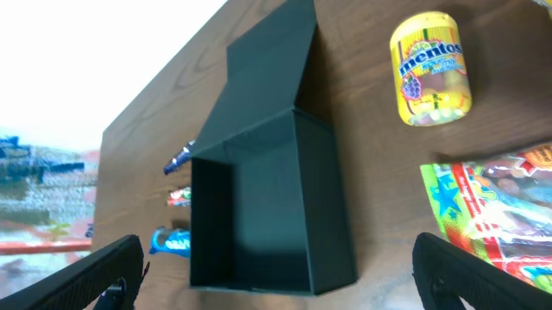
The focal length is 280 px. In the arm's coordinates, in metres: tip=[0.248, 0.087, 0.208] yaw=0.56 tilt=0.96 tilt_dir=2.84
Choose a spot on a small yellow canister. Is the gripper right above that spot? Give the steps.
Small yellow canister: at (434, 95)
Where the gripper would land: (440, 236)
Offset right in the picture ~ 0.022 m (measured parallel to the ground, though from here the point appears left of the landing spot)
Offset up in the picture ~ 0.112 m
Picture right, in the arm's axes = (cos(yaw), sin(yaw)) = (cos(0.56), sin(0.56)) = (0.847, 0.531)
Picture up, in the arm's axes = (-sin(yaw), cos(yaw)) = (-0.531, 0.847)
Move = offset right * picture right + offset up * picture up = 0.022 * (0.847, 0.531) + 0.112 * (-0.531, 0.847) = (-0.041, 0.107) m
New position = tip + move = (0.248, 0.087) + (-0.041, 0.107) = (0.207, 0.194) m
Distance to move = sqrt((-0.041)**2 + 0.107**2) = 0.115 m
Lined up (within 0.02 m)? 0.115 >= 0.02, so no
